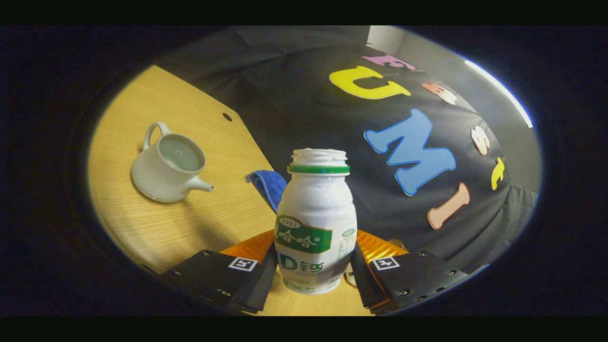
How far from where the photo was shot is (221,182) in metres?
0.244

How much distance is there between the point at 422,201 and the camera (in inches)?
17.75

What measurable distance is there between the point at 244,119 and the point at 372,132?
55.3 centimetres

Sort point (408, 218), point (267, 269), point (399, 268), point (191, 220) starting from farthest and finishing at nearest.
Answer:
1. point (408, 218)
2. point (191, 220)
3. point (267, 269)
4. point (399, 268)

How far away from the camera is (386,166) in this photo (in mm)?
472

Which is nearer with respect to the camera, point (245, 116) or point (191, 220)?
point (191, 220)

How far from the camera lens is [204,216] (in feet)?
0.518

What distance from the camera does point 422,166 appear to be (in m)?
0.445

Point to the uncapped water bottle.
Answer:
(316, 223)

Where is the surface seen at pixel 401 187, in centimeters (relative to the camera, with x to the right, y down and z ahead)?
(38.4, 2.5, 46.8)

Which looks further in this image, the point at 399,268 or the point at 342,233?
the point at 342,233

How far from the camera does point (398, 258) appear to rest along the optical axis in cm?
6.5

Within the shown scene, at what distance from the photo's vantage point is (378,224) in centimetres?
48.3

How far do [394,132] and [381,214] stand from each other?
1.217 ft

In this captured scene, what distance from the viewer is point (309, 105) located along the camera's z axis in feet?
1.645

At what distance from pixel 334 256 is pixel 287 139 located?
20.57 inches

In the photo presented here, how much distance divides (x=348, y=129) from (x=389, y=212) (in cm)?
39.6

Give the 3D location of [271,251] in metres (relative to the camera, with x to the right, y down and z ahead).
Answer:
(-0.026, 0.063, 0.101)
